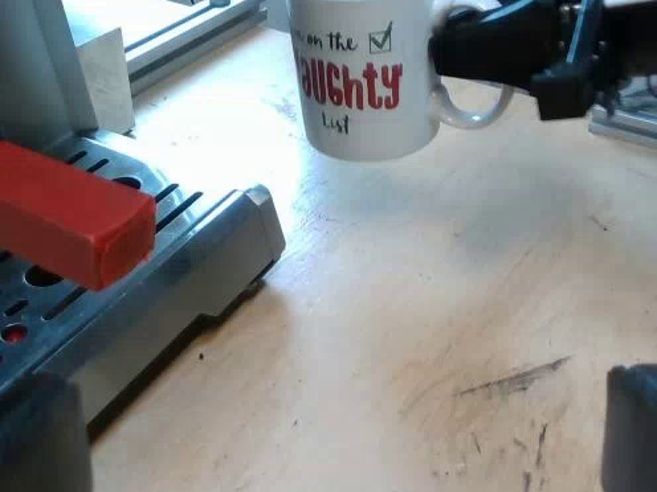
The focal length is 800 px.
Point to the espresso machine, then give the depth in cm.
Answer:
[7,46], 40.5 cm

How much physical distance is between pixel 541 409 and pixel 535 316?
0.07 meters

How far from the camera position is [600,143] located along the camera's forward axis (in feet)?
1.97

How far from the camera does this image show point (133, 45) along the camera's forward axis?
2.086ft

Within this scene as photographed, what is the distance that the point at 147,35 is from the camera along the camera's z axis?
651 mm

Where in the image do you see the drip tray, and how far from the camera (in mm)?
(179, 251), 384 mm

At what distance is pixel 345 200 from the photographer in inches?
20.80

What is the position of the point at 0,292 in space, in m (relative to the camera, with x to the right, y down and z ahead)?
(-0.146, 0.021, 0.360)

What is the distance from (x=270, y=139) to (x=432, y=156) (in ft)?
0.39

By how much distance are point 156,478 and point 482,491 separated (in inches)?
5.57

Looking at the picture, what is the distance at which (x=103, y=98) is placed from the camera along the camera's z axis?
1.798ft

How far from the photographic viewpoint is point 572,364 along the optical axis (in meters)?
0.41

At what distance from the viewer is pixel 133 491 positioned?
34.4 cm

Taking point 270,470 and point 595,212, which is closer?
point 270,470

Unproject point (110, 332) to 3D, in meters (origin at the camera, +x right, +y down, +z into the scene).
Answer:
(-0.095, 0.038, 0.349)

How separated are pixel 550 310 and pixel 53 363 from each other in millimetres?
263

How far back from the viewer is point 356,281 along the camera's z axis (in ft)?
1.51

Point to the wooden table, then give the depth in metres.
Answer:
(425, 351), 0.417 metres

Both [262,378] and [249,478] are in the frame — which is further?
[262,378]

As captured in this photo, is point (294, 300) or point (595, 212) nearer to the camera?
point (294, 300)
